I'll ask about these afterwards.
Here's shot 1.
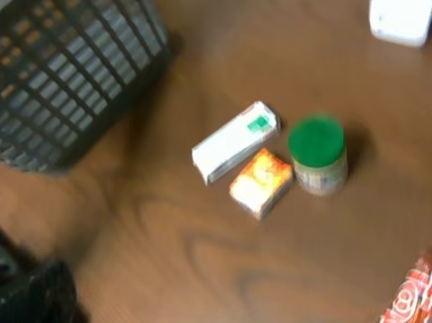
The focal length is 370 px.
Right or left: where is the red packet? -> right
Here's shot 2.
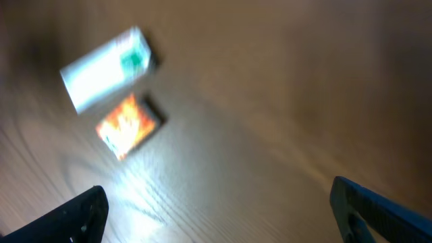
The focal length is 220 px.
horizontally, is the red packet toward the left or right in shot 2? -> left
